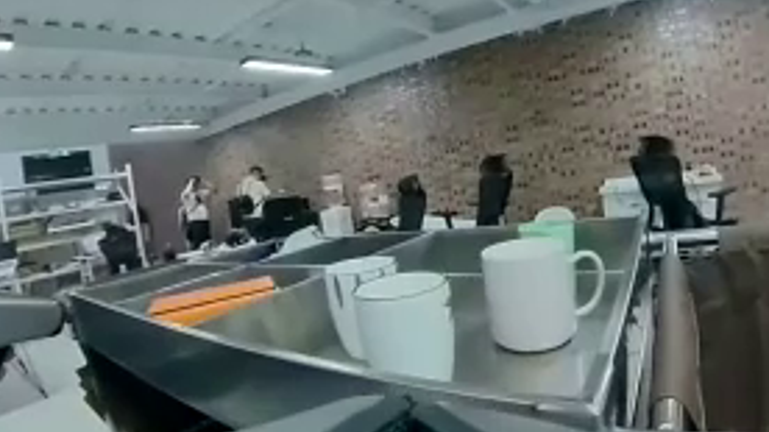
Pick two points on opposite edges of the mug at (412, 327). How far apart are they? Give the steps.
Real span ~ 7.3 cm
Edges: (358, 327), (452, 327)
Span in the image = 452 - 358 = 94 px
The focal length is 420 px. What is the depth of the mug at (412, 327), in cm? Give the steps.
Distance = focal length * real span / span in the image = 420 * 7.3 / 94 = 32.6 cm
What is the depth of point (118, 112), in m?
4.66
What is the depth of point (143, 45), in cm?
346.9
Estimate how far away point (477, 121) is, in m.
4.30
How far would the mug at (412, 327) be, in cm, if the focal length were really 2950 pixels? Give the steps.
Distance = focal length * real span / span in the image = 2950 * 7.3 / 94 = 229.1 cm
